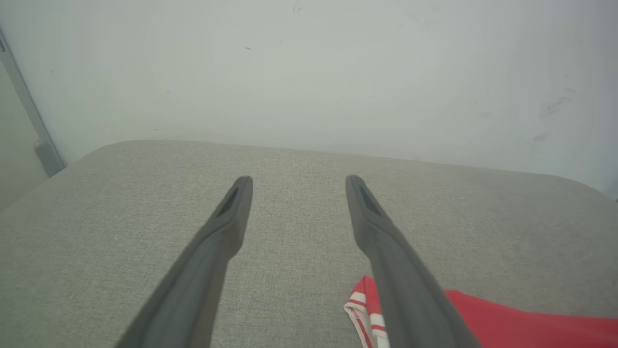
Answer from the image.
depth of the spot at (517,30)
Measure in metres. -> approx. 0.533 metres
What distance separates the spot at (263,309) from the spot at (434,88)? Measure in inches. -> approx. 24.7 inches
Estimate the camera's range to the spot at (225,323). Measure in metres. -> approx. 0.204 metres
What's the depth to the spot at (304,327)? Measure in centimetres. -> approx. 20.8 centimetres
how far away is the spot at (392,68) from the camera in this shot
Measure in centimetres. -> approx. 57.9 centimetres
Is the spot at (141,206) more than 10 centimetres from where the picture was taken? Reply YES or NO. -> YES
